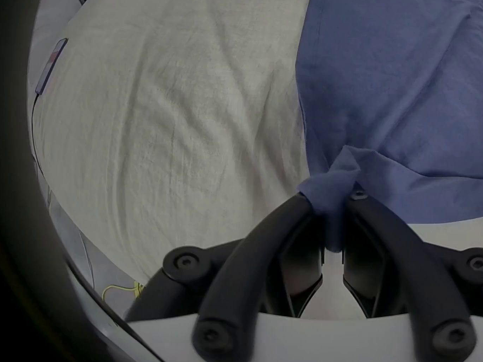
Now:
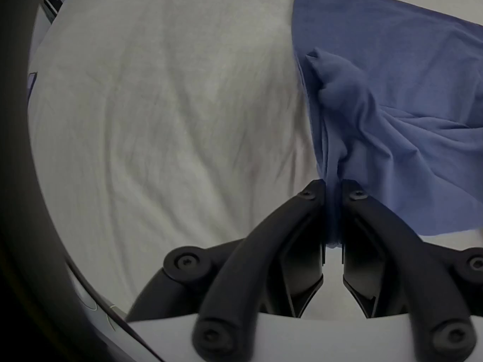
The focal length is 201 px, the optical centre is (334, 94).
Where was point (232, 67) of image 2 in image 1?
[264, 7]
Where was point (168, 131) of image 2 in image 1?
[203, 48]
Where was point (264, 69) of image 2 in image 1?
[290, 7]
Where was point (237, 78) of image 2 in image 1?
[267, 13]
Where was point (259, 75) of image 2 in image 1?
[286, 11]
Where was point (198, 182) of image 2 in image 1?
[223, 82]
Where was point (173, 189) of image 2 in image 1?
[198, 89]
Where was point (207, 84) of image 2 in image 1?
[242, 17]
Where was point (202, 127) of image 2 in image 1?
[234, 44]
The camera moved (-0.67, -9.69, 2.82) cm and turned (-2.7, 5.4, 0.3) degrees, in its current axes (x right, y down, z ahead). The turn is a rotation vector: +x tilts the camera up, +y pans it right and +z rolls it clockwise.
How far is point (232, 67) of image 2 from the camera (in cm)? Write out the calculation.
In image 1: (264, 7)
Lens distortion: too large to triangulate
Depth by eye ≈ 19.5 cm
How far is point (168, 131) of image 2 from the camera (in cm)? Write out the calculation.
In image 1: (203, 48)
Lens distortion: too large to triangulate
Depth by eye ≈ 15.0 cm
